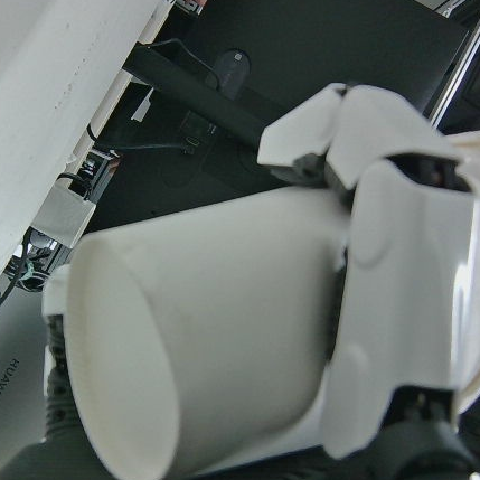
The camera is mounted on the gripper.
A grasp on the white cup requires a jaw opening of about 61 mm.
The white cup appears at a camera distance of 98 mm.
